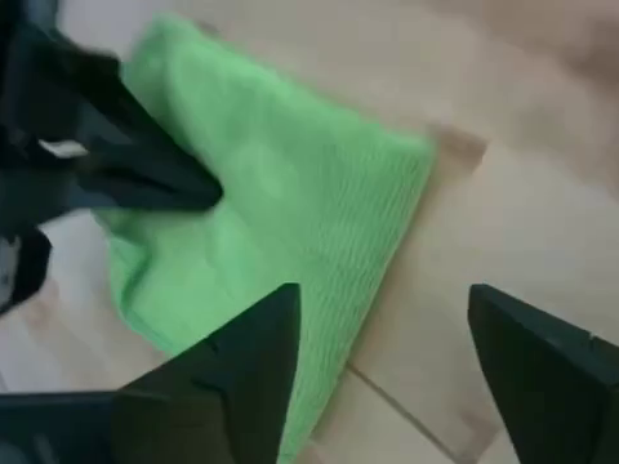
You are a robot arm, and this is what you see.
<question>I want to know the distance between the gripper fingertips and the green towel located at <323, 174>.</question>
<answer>6 cm</answer>
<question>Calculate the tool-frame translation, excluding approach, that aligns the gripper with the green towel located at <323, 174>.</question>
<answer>2 cm to the left, then 2 cm up</answer>
